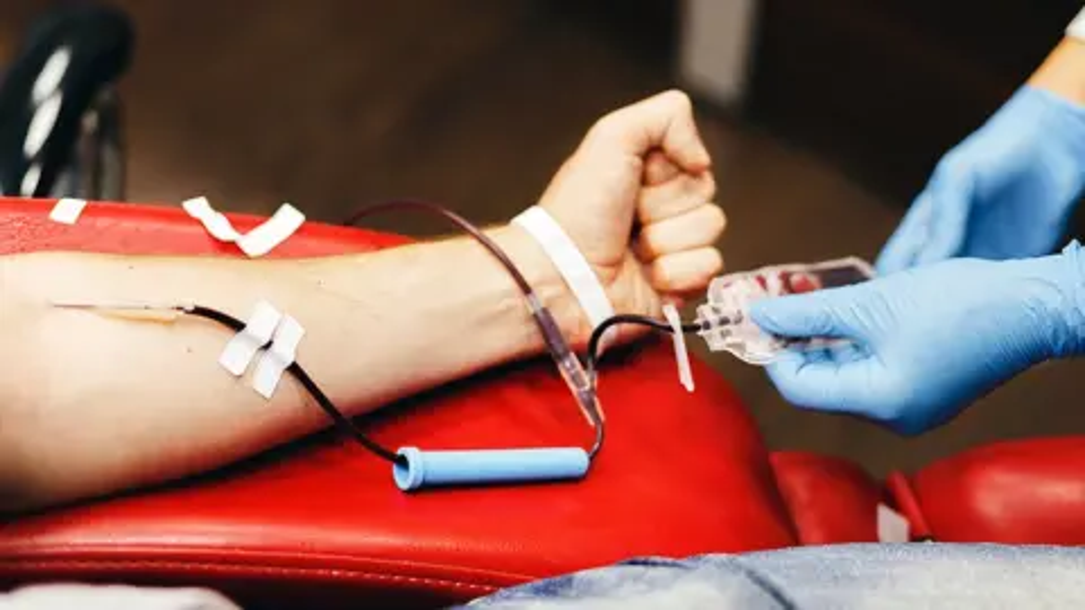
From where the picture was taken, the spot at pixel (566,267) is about 0.950 m away.
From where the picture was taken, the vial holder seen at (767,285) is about 0.966 m away.
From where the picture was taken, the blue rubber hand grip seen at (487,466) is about 0.868 m away.
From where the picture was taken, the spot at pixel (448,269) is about 0.937 m away.
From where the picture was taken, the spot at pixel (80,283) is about 0.854 m away.
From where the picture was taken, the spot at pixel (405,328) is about 0.911 m away.
